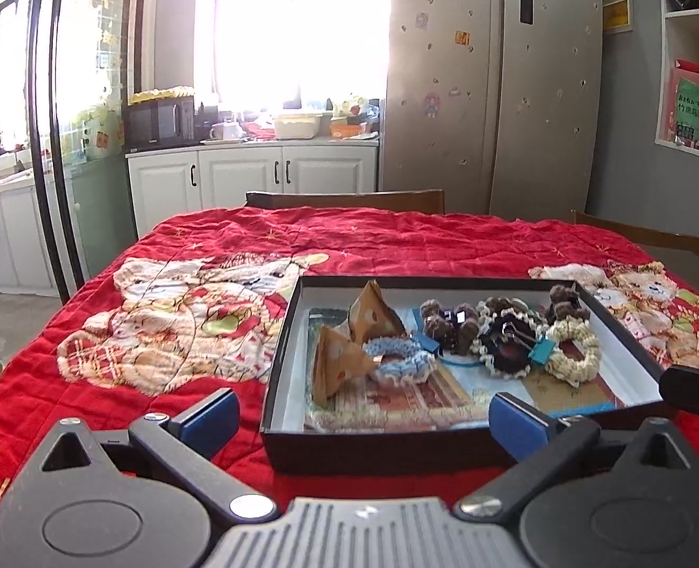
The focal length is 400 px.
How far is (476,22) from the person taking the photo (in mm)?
1212

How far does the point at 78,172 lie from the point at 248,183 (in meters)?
0.94

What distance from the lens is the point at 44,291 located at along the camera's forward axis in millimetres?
1931

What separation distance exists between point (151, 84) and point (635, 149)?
2.58 m

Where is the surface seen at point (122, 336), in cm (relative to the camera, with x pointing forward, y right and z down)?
(36.4, -24.0, 5.3)

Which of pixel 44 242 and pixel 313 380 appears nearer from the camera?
pixel 313 380

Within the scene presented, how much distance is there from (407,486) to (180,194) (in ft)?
6.67

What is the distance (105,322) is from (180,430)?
0.36m

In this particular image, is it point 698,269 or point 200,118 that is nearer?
point 698,269

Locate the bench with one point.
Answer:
[355,201]

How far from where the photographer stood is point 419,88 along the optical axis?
1.35 m

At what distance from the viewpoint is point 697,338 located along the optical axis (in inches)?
14.06

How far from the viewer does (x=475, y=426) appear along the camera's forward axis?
0.702 ft

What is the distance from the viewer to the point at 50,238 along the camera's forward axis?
1.44m

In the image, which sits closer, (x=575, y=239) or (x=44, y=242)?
(x=575, y=239)

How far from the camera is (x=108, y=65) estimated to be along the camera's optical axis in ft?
5.49

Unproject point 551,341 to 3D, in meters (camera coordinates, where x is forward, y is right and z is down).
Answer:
(0.315, 0.179, 0.050)

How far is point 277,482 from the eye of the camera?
224 mm
